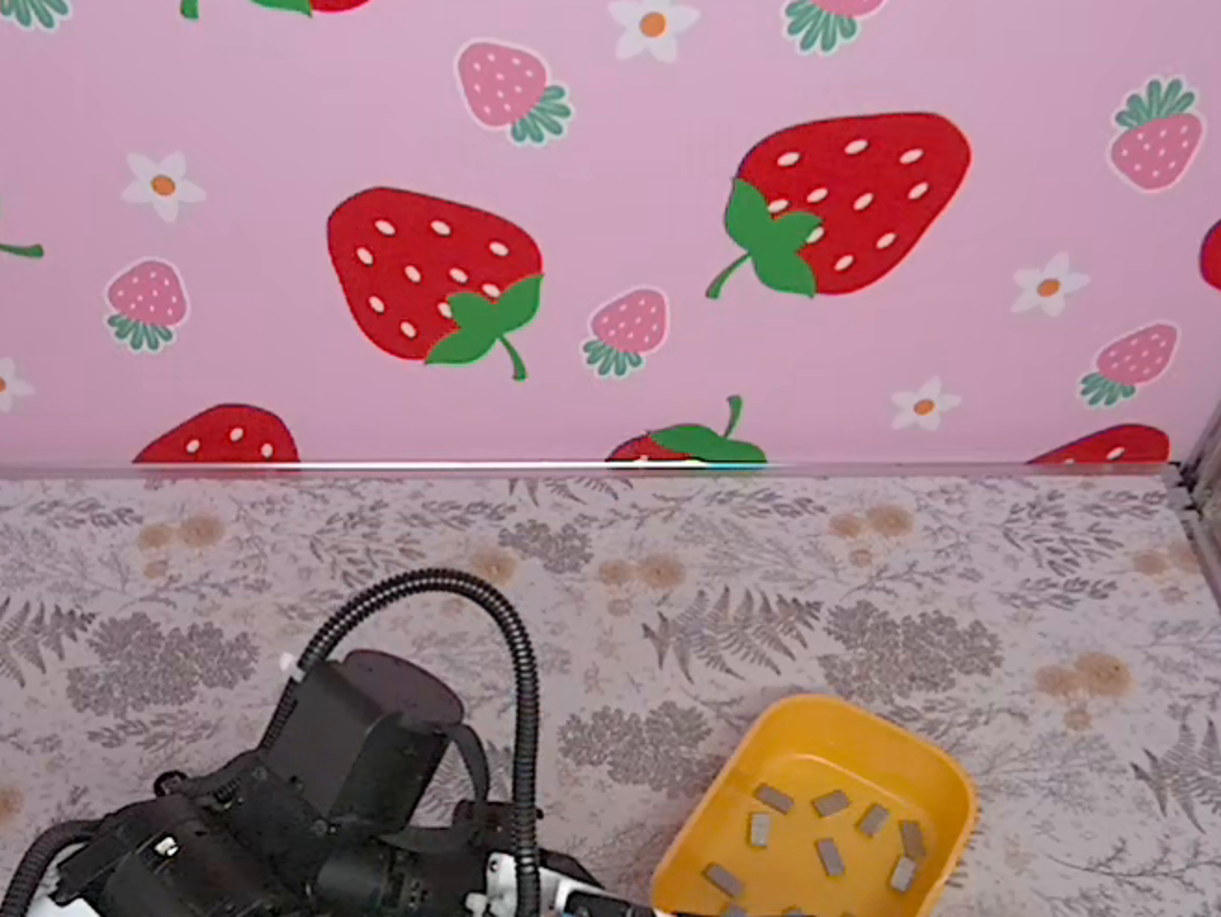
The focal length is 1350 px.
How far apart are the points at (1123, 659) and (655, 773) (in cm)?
40.6
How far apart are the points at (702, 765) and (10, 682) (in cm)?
55.8
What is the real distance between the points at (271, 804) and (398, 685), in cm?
7.1
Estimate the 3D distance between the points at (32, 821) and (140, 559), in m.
0.263
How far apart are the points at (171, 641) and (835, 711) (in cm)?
53.6
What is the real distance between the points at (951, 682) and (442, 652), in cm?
41.3
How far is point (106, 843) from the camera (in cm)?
52.1
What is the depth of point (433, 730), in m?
0.557
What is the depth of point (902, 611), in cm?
114.4
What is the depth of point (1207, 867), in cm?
98.7
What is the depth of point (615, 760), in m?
1.050
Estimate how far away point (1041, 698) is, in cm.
108.7
